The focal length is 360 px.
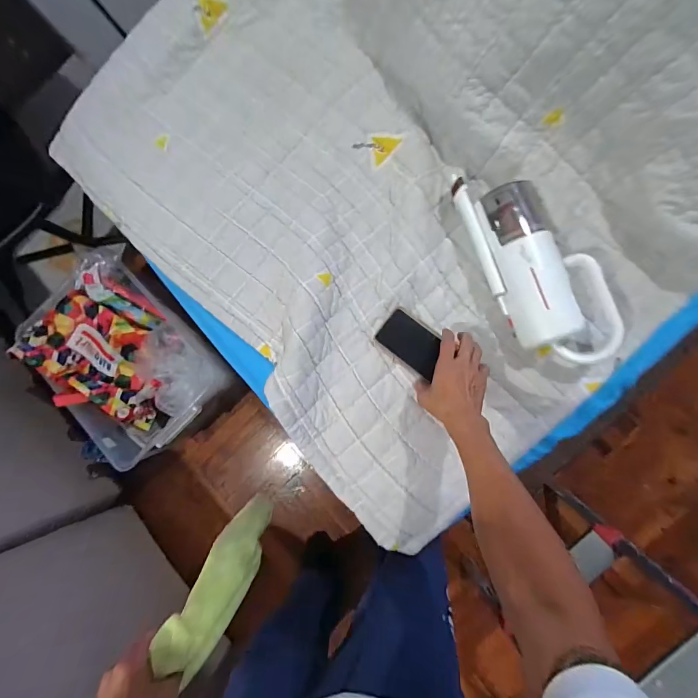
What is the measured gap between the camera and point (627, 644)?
949mm

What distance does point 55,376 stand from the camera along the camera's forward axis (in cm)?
103.8

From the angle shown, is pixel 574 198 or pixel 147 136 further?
pixel 147 136

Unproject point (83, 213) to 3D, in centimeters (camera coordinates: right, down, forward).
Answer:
(-99.1, -50.5, 135.2)

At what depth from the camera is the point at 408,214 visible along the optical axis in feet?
2.107

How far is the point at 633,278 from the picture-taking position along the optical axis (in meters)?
0.594

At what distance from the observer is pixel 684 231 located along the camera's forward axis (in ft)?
1.777

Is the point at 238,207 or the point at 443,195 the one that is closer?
the point at 443,195

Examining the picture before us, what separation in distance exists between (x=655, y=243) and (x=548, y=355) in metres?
0.231

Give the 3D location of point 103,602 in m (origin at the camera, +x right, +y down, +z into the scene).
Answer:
(-0.682, 0.704, 1.008)

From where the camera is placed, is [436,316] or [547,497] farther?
[547,497]

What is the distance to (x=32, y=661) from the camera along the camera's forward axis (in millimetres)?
865

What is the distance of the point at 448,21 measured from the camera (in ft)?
1.783

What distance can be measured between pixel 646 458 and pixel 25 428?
7.080ft

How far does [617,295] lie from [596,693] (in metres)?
0.578

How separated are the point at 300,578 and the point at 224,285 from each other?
90.8cm

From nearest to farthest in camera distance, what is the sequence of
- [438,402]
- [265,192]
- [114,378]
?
[438,402] < [265,192] < [114,378]

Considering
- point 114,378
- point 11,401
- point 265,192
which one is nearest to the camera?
point 265,192

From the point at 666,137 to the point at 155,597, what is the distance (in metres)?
1.568

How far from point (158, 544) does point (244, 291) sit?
3.265 ft

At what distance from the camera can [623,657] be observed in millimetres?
953

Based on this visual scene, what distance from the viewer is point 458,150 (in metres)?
0.630

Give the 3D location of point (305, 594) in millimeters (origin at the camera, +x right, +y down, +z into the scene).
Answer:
(-130, 729, 1077)
